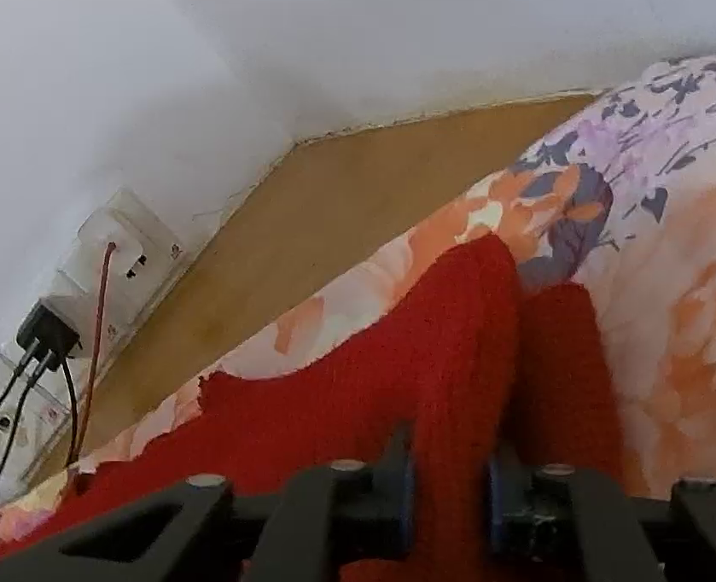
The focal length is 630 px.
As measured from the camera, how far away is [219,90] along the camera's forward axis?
1.956 feet

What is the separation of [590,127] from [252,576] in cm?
23.9

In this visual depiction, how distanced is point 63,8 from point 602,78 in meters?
0.481

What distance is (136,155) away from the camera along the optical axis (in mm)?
568

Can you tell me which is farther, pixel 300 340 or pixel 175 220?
pixel 175 220

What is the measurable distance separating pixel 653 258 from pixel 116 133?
0.508m

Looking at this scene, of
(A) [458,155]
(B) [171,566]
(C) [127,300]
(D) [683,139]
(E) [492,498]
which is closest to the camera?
(B) [171,566]

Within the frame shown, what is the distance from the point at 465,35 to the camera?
34.7 cm

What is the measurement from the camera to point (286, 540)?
0.076 m

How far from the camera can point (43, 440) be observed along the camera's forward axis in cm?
53.9

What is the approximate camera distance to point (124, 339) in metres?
0.577

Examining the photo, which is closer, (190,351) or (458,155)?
(458,155)

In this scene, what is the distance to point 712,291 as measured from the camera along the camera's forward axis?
6.15 inches

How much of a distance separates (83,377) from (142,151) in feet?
0.706

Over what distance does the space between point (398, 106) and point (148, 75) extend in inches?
10.29

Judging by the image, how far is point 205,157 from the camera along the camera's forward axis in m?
0.601

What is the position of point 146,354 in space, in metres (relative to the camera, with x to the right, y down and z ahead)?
(-0.181, 0.053, 0.522)

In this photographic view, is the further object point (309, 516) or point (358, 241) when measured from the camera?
point (358, 241)

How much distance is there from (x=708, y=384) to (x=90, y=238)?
1.567 feet

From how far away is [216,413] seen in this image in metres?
0.278

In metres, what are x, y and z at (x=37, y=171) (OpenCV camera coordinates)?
(-0.297, -0.107, 0.525)

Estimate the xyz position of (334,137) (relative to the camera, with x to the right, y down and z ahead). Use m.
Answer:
(-0.023, -0.137, 0.564)

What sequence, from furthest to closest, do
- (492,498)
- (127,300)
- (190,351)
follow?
(127,300)
(190,351)
(492,498)
